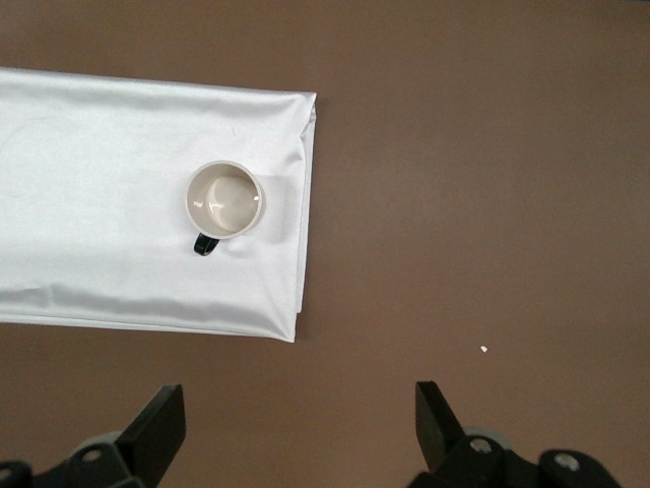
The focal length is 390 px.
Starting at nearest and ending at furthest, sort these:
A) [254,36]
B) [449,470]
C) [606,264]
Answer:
[449,470] < [254,36] < [606,264]

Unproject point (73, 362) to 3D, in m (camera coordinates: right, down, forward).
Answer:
(-0.371, 0.171, 0.569)

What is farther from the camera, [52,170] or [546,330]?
[546,330]

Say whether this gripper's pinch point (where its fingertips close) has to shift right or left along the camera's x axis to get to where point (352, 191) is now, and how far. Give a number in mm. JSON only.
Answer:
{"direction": "right", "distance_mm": 47}

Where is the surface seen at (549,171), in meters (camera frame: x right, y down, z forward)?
(0.323, -0.108, 0.567)

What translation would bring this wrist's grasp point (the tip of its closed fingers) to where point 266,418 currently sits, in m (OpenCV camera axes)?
(-0.080, 0.197, 0.419)

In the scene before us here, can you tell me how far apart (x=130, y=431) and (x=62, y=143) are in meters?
0.56

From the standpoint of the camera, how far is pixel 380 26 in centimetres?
54.6

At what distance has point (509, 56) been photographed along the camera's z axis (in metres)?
0.55

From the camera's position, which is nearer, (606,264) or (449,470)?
(449,470)

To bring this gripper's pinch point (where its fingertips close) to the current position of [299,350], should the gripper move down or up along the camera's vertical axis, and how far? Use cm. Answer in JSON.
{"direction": "down", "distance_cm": 9.4}

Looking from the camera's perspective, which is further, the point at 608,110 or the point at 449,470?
the point at 608,110

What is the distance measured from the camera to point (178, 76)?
54.4cm

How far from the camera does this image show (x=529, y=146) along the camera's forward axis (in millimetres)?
563

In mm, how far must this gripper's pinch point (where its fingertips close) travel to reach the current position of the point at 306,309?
411

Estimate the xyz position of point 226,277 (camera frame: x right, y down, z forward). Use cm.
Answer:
(-14.3, 4.5, 56.1)

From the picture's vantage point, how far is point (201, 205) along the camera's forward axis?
0.55 meters

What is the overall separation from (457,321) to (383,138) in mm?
288

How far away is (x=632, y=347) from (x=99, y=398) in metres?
0.80

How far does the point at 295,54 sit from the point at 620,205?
0.52m

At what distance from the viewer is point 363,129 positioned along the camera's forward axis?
0.56 meters

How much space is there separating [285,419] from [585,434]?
18.04 inches

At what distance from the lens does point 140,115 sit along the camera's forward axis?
1.781 feet

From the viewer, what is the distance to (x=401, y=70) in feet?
1.81

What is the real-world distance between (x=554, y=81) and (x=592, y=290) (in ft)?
1.02

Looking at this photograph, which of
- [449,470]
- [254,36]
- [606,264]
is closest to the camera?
[449,470]

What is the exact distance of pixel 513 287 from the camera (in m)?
0.58
